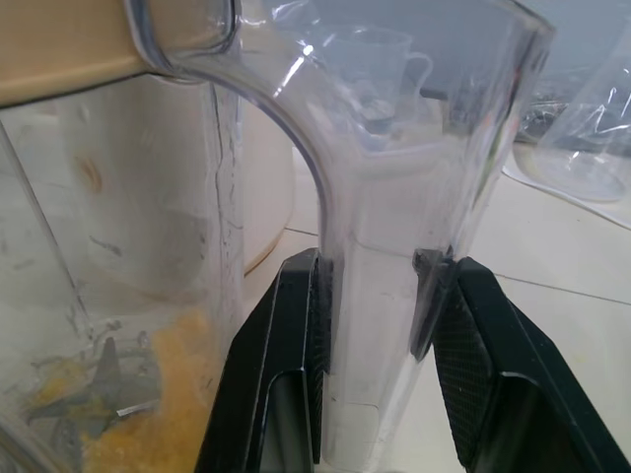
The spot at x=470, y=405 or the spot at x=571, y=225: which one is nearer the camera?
spot at x=470, y=405

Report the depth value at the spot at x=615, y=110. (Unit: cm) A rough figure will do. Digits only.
39

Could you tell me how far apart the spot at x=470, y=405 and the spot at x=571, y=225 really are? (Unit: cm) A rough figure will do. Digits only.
35

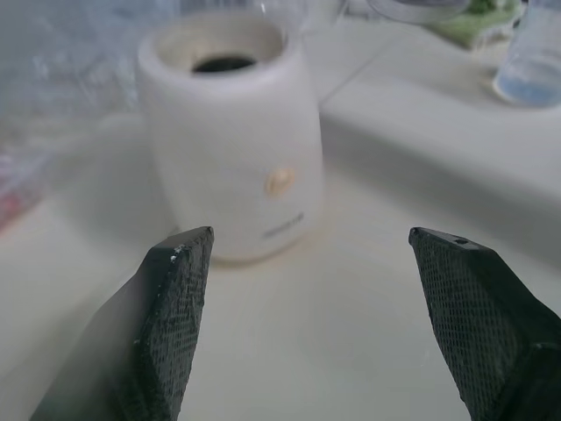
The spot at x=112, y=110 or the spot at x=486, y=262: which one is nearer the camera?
spot at x=486, y=262

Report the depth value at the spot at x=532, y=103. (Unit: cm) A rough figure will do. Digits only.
41

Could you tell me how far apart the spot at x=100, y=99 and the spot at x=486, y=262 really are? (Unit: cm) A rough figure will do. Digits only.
46

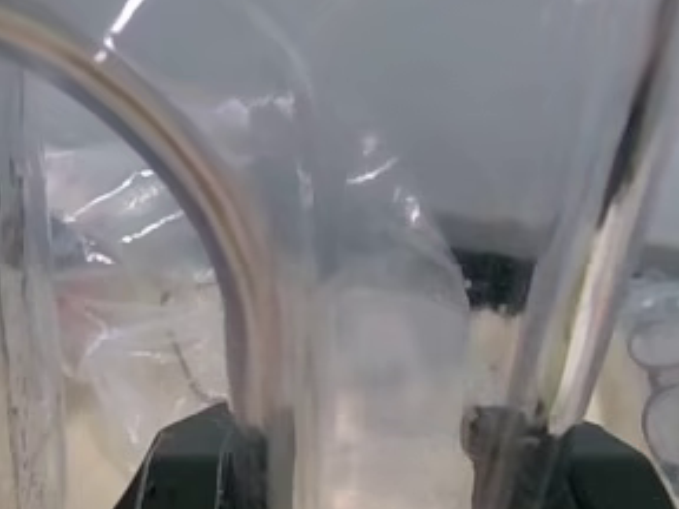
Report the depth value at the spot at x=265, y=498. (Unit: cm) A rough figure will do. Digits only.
8

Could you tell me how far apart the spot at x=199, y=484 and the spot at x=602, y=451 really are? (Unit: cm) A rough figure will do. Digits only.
3

